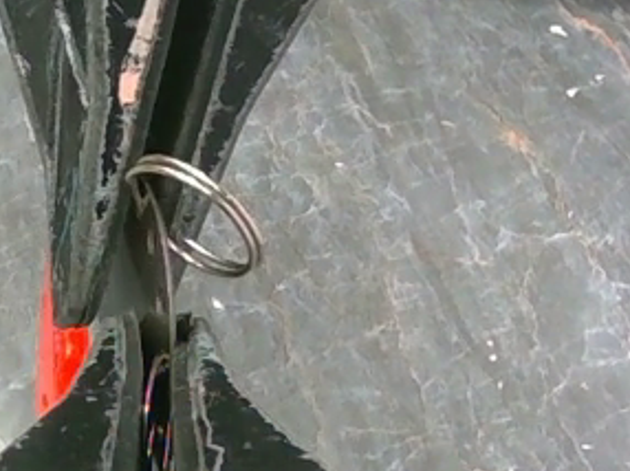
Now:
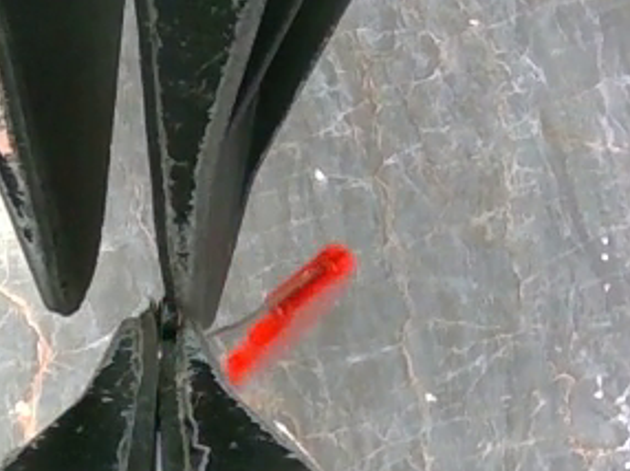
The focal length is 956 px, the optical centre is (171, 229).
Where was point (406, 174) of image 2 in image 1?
[298, 297]
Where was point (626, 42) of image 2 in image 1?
[473, 173]
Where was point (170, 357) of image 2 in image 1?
on the gripper
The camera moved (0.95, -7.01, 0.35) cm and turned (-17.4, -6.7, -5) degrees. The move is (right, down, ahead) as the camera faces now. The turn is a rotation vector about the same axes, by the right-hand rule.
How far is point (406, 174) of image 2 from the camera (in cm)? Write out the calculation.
In image 1: (298, 297)
Lens distortion: small
Corrected for the turn = (298, 297) rotated by (17.4, 6.7, 5) degrees = (426, 17)
Shift in y = 17 - 174 = -157 px
Pixels from centre = 17 - 229 = -212 px
Depth = (focal length * move down - pixels from centre * move ahead) / shift = (956 * (-7.01) - (-212) * 0.35) / (-157) = (-6701.56 - (-74.2)) / (-157) = -6627.36 / (-157) = 42.2 cm
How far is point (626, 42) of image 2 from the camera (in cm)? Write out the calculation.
In image 1: (473, 173)
Lens distortion: small
Corrected for the turn = (473, 173) rotated by (17.4, 6.7, 5) degrees = (644, -108)
Shift in y = -108 - 42 = -150 px
Pixels from centre = -108 - 229 = -337 px
Depth = (focal length * move down - pixels from centre * move ahead) / shift = (956 * (-7.01) - (-337) * 0.35) / (-150) = (-6701.56 - (-117.95)) / (-150) = -6583.61 / (-150) = 43.9 cm
